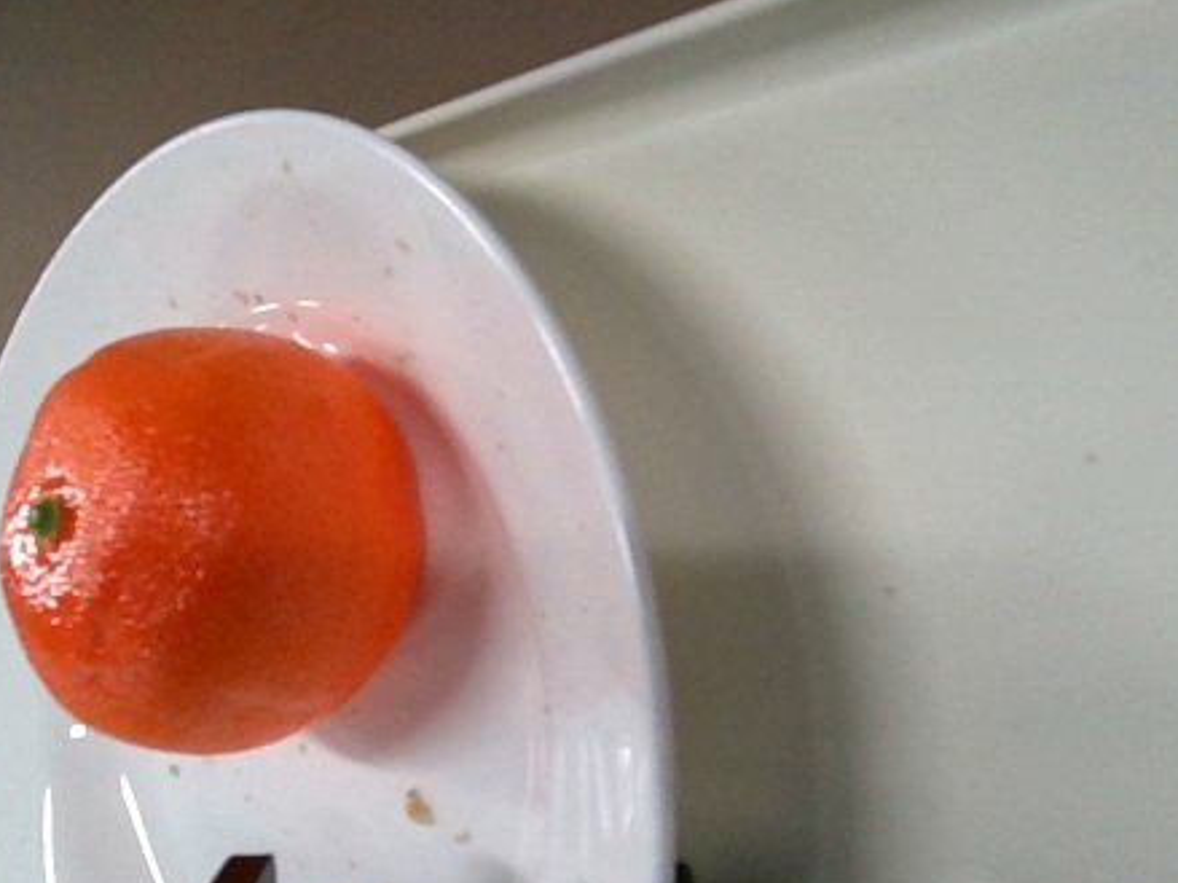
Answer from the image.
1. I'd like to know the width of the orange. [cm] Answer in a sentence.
For the orange, the width is 6.7cm.
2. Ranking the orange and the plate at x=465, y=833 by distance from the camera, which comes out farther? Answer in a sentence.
Comparing the orange with the plate at x=465, y=833, the object at greater depth is the plate.
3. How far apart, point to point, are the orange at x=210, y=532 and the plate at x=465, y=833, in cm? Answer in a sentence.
The orange at x=210, y=532 and the plate at x=465, y=833 are 7.1cm apart.
